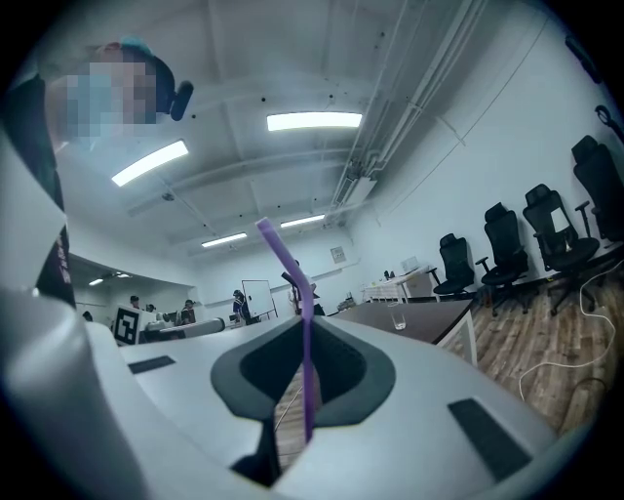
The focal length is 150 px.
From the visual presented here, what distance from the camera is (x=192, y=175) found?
2125 mm

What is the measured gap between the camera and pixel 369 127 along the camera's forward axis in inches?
87.13

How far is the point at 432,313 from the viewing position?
62.5cm

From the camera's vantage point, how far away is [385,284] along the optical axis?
7.544 feet

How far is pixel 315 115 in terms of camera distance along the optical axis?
1359 mm

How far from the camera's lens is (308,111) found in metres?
1.30

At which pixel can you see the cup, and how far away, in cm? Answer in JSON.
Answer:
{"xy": [396, 318], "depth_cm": 67.3}

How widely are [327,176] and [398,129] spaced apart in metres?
1.88

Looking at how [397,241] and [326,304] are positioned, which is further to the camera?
[326,304]

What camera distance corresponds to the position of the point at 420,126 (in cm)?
170.0

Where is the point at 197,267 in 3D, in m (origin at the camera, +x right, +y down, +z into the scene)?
(-3.875, 0.712, 4.239)

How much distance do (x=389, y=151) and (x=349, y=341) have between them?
9.716 feet

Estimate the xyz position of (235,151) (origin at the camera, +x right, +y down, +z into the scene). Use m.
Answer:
(-1.316, -1.622, 2.121)

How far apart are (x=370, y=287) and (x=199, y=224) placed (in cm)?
439.4

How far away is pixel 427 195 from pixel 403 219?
75.8 centimetres

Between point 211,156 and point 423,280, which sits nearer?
point 211,156

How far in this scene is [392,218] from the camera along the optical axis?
10.066ft

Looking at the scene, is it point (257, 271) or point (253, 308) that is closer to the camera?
point (253, 308)

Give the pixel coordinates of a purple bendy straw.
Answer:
[292, 269]
